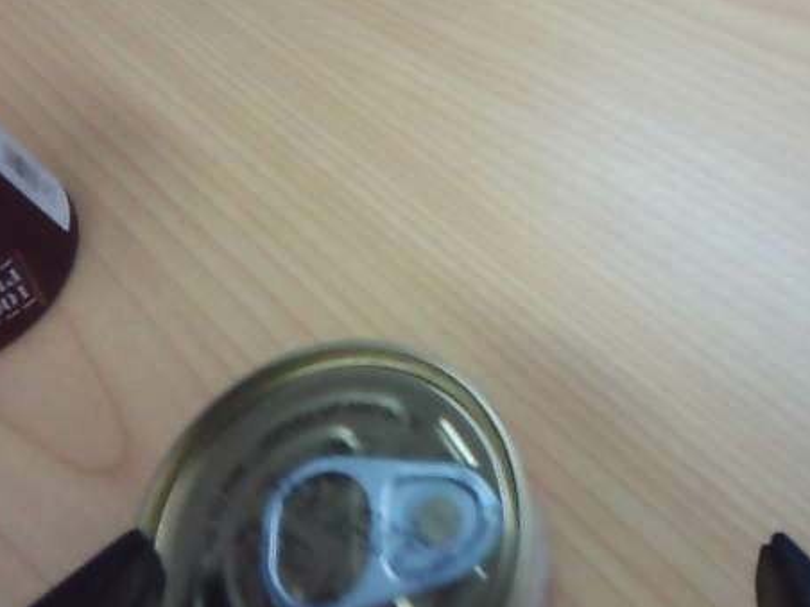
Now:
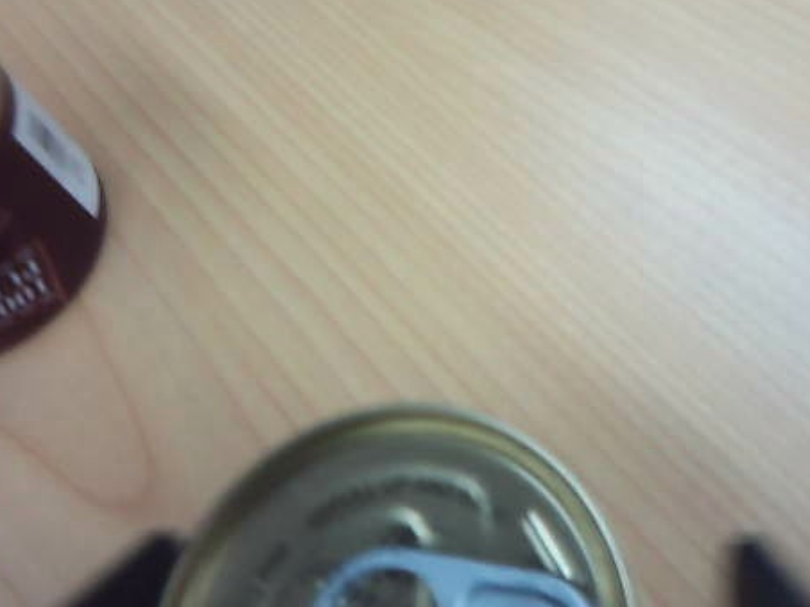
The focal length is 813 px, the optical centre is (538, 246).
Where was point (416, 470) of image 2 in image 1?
[346, 396]
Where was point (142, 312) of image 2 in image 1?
[114, 310]
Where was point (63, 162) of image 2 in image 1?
[37, 185]
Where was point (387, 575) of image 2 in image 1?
[326, 479]
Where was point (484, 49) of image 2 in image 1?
[404, 61]
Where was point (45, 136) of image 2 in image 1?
[20, 164]
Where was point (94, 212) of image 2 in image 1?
[65, 226]
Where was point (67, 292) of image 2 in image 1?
[46, 297]
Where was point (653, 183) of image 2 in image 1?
[554, 164]
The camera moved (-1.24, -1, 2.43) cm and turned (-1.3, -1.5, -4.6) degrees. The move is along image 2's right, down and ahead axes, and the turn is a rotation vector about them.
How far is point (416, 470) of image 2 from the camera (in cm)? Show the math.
In image 1: (346, 396)
Lens distortion: small
Without the rotation = (346, 396) rotated by (1.3, 1.5, 4.6) degrees = (358, 361)
Parallax in y = 361 - 470 = -109 px
Pixels from centre = 361 - 246 = 115 px
Depth = (focal length * move down - pixels from centre * move ahead) / parallax = (813 * (-1) - 115 * 2.43) / (-109) = (-813 - 279.45) / (-109) = -1092.45 / (-109) = 10.0 cm
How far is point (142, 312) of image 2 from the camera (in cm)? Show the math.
In image 1: (114, 310)
Lens distortion: small
Without the rotation = (114, 310) rotated by (1.3, 1.5, 4.6) degrees = (138, 258)
Parallax in y = 258 - 312 = -54 px
Pixels from centre = 258 - 246 = 12 px
Depth = (focal length * move down - pixels from centre * move ahead) / parallax = (813 * (-1) - 12 * 2.43) / (-54) = (-813 - 29.16) / (-54) = -842.16 / (-54) = 15.6 cm
